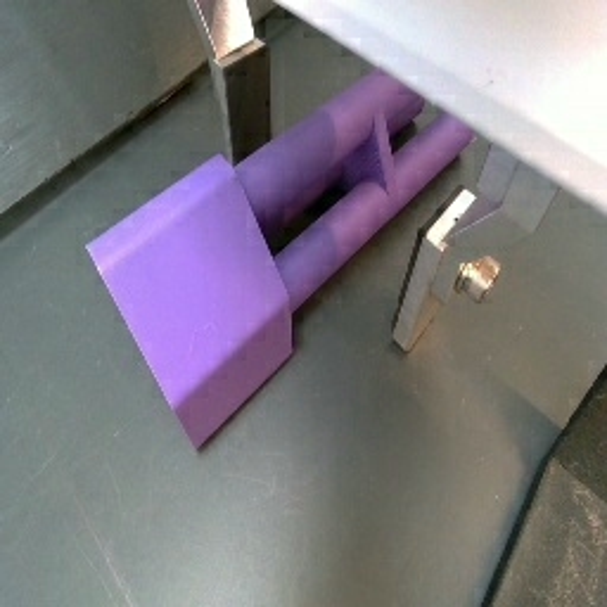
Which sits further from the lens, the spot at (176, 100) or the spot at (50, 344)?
the spot at (176, 100)
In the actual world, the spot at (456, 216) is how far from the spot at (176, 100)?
16.1 cm
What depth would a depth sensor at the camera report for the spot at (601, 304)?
13.3 cm
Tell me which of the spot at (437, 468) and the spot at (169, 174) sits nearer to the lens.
the spot at (437, 468)
